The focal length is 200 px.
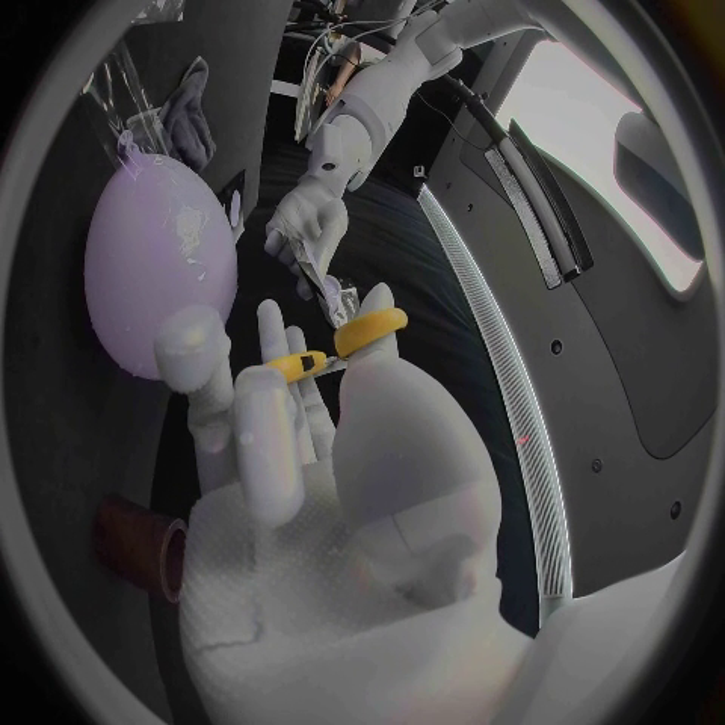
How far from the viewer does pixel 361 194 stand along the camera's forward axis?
1.817m

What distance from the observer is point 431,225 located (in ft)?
6.950

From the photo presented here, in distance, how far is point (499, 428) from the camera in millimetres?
1076

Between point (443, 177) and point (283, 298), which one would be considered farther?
point (443, 177)

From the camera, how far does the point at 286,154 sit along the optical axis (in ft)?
5.738

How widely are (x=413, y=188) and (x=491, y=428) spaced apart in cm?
267.4

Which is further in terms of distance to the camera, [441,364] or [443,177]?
[443,177]

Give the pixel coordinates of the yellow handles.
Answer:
(342, 342)

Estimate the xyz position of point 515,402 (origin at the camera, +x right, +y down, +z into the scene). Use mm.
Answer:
(1070, 222, 1115)

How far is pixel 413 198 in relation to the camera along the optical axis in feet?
7.920

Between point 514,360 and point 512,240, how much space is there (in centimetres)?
74.9

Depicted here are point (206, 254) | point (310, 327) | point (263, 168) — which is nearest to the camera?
point (206, 254)

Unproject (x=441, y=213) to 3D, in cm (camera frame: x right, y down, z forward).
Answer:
(96.4, -134.3, 196.1)

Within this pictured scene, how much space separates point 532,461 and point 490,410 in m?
0.397

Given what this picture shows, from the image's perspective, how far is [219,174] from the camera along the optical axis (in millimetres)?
309

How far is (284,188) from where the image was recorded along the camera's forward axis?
1.366m

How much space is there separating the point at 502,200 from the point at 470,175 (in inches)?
21.75

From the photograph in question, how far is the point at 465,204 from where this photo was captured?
5.448 feet

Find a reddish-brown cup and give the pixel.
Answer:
(138, 549)
